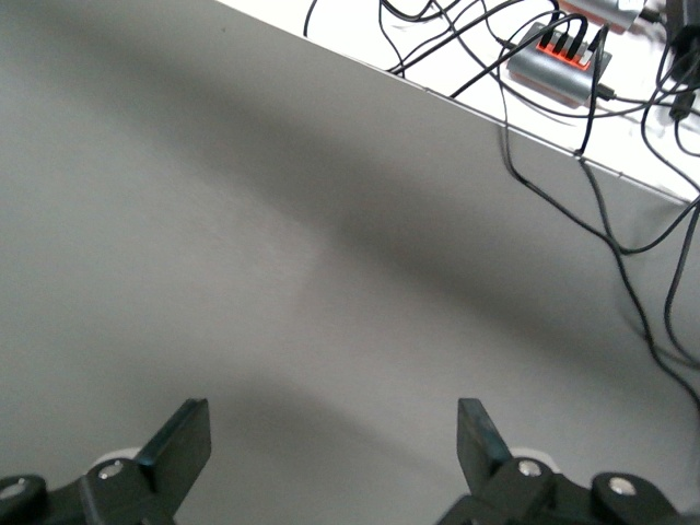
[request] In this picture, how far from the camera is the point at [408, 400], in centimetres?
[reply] 38.9 centimetres
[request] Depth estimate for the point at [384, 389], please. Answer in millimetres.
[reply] 393 millimetres
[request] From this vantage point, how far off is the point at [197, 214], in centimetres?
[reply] 45.1 centimetres
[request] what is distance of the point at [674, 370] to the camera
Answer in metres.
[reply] 0.379 metres
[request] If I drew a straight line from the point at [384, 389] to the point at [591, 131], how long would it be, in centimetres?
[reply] 34.3 centimetres
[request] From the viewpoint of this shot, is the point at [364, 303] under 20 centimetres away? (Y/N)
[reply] N
